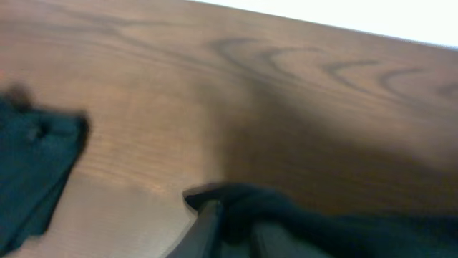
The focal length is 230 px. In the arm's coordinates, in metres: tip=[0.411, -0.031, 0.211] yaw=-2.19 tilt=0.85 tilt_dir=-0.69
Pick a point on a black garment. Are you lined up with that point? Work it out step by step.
Black garment: at (41, 135)
Going straight down, the gripper lands at: (216, 220)
Gap right in the image: about -0.223 m
Gap up in the image: about 0.096 m
Image right, in the arm's axes = (cos(yaw), sin(yaw)) = (cos(-2.19), sin(-2.19)) = (-0.580, -0.814)
Image up, in the arm's axes = (-sin(yaw), cos(yaw)) = (0.814, -0.580)
Move = gap right * image right + gap up * image up = -0.223 * (-0.580, -0.814) + 0.096 * (0.814, -0.580) = (0.207, 0.126) m
New position = tip + move = (0.411, -0.031) + (0.207, 0.126) = (0.618, 0.095) m
Length of the move = sqrt(0.207^2 + 0.126^2) = 0.242 m
Lined up (within 0.02 m)? 0.242 >= 0.02, so no
